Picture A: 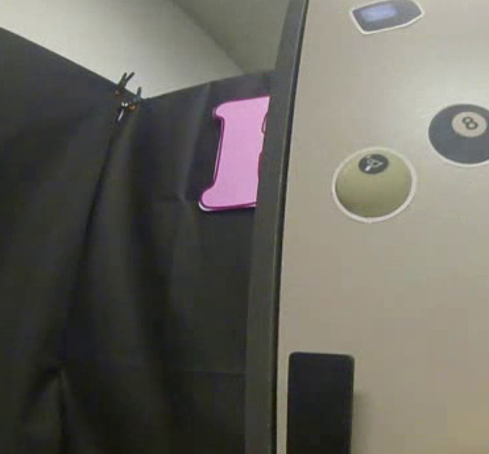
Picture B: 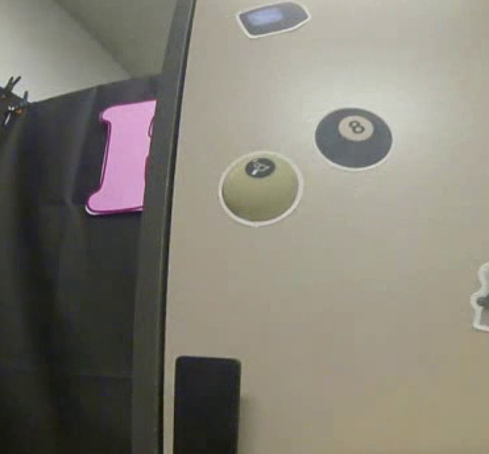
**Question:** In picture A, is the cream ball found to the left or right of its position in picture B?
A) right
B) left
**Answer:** A

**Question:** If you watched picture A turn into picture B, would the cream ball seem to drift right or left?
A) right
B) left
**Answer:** B

